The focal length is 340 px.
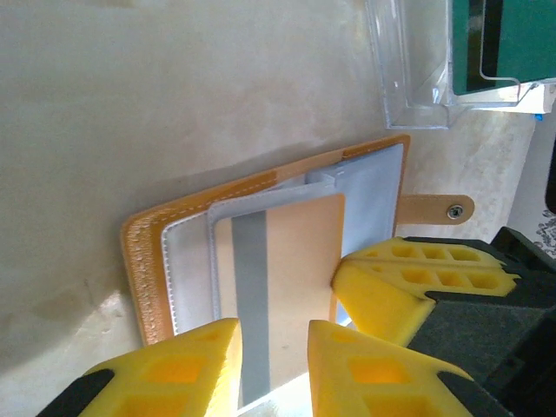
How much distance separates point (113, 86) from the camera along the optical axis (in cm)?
8.2

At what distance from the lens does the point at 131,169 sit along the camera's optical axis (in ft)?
0.30

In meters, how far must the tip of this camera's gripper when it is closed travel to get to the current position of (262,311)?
0.04

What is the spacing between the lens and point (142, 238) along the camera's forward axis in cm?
9.4

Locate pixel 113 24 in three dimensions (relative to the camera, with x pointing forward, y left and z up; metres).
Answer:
(0.078, 0.037, 0.043)

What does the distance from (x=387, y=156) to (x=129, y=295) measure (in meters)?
0.13

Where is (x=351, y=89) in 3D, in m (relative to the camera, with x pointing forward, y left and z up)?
(0.151, -0.035, 0.054)

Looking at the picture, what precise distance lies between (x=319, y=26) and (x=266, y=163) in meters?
0.06

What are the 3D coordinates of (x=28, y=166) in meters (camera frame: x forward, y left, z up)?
(0.074, 0.053, 0.010)

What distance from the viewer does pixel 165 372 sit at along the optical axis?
2.81 inches

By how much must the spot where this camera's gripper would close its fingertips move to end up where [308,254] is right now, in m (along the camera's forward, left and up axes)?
(0.041, -0.014, 0.017)

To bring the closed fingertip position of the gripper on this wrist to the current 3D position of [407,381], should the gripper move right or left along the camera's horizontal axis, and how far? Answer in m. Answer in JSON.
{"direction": "right", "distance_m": 0.025}

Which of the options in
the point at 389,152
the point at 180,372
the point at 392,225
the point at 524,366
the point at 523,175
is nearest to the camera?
the point at 180,372

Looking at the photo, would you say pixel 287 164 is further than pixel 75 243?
Yes

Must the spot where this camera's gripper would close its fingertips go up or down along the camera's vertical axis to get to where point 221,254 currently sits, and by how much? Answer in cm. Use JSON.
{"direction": "up", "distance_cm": 2.0}

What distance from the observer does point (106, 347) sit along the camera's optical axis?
0.10 metres

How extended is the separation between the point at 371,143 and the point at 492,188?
0.32m

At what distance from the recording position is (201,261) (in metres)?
0.11

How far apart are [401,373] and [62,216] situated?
8.3 centimetres

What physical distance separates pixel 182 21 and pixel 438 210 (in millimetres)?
178

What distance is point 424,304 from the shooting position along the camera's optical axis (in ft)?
0.37

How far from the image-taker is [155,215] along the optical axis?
3.72 inches

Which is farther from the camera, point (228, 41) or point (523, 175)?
point (523, 175)

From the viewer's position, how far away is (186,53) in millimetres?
92

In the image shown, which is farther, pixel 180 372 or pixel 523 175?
pixel 523 175

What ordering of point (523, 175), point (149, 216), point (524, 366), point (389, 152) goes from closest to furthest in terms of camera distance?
point (149, 216), point (524, 366), point (389, 152), point (523, 175)

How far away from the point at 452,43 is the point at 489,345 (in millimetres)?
130
